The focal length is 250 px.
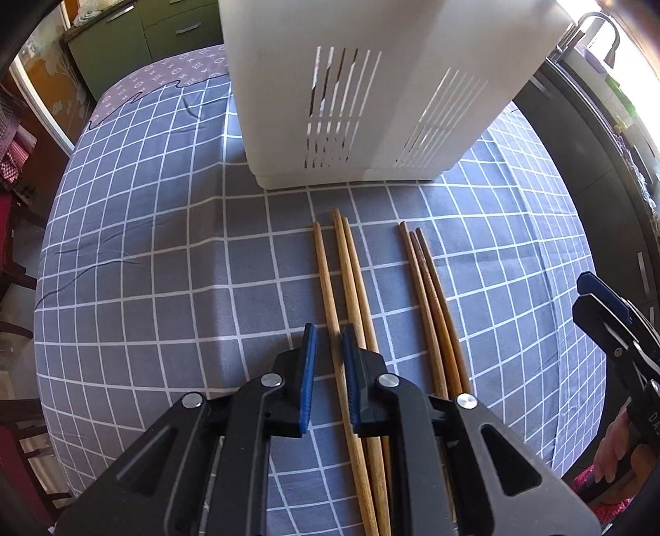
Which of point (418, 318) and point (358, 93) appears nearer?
point (358, 93)

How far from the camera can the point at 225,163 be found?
151mm

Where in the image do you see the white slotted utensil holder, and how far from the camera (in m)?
(371,103), 0.090 m

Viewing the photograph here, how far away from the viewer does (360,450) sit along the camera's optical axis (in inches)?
4.45

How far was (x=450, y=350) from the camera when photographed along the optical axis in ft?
0.435

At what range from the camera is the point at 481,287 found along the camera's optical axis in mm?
151

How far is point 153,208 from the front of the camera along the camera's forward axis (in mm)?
137

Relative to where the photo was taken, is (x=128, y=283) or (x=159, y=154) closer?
(x=128, y=283)

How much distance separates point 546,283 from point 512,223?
2.50 inches

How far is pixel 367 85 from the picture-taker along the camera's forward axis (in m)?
0.080

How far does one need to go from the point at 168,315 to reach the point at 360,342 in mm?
108

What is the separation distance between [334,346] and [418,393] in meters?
0.062

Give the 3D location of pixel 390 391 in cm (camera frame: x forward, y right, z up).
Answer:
(7.4, 2.0, -3.9)

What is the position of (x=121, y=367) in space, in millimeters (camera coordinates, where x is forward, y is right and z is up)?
(108, -126, -60)

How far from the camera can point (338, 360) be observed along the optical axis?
0.127 m

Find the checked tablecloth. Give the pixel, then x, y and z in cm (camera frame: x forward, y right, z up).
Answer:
(165, 247), at (13.2, -9.9, 1.4)

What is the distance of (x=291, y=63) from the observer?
0.215ft

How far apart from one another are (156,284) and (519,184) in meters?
0.312
